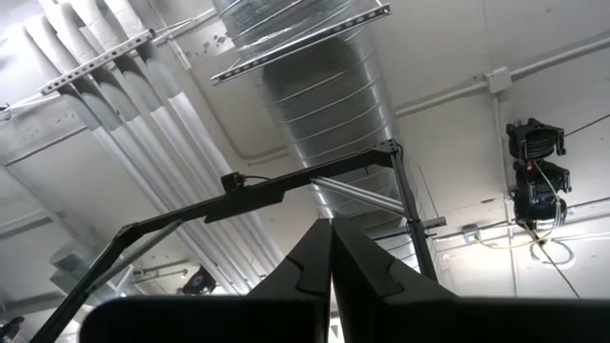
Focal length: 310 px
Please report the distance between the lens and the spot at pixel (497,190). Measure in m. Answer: 2.19
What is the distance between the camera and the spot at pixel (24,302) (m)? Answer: 3.58
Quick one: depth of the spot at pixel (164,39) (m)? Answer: 2.53
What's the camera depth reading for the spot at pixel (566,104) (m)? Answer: 1.87
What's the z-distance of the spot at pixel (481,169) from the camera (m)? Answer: 2.14
